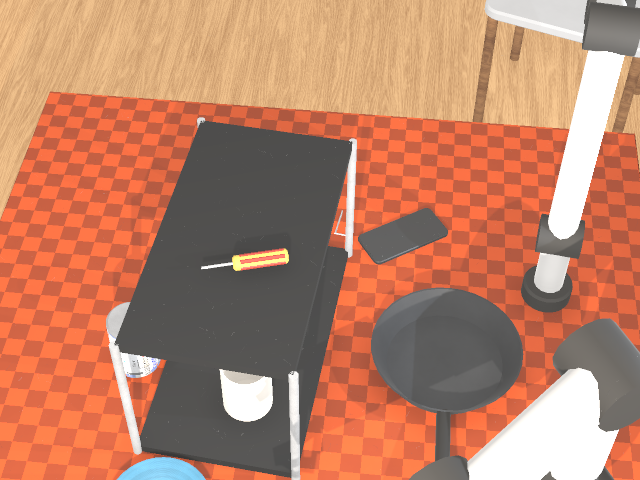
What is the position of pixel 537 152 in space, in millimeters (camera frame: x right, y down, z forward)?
(412, -166, 2112)

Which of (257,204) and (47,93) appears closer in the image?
(257,204)

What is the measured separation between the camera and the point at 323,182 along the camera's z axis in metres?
1.679

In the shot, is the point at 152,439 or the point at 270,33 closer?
the point at 152,439

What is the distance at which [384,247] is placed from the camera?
6.379 ft

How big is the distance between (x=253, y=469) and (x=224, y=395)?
11.8cm

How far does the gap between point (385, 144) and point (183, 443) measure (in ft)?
2.423

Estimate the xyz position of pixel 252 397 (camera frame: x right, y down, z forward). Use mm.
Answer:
(-100, 234, 1657)

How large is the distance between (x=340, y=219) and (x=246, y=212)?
386mm

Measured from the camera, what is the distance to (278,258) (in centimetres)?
155.6

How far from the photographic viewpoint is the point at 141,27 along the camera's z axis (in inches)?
138.56

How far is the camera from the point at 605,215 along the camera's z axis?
200.7 cm

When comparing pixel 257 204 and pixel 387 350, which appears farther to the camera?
pixel 387 350

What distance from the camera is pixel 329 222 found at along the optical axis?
162.6 centimetres

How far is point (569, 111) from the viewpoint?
3274 mm

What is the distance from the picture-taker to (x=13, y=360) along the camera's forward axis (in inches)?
70.65

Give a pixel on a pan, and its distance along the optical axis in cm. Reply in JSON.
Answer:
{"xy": [446, 354], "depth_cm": 180.2}

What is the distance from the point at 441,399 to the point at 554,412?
0.501 meters
